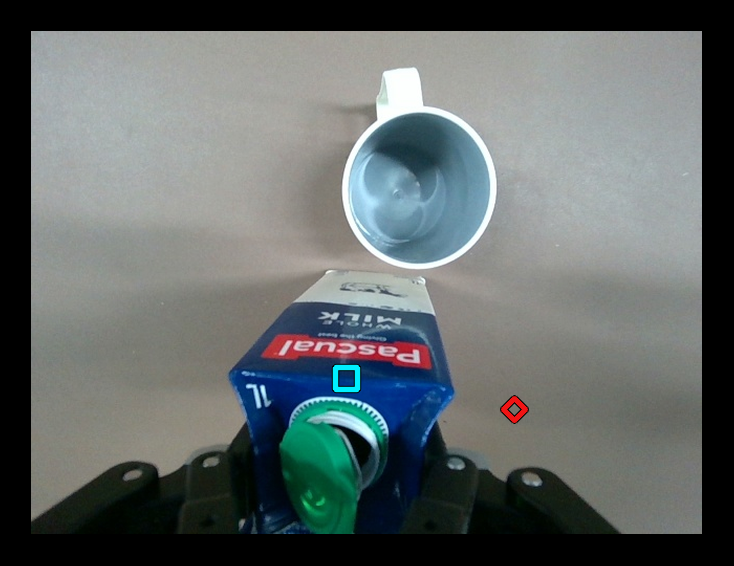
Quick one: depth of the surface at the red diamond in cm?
About 34 centimetres

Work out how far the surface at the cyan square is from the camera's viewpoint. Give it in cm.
About 11 centimetres

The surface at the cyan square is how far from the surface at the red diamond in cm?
About 28 centimetres

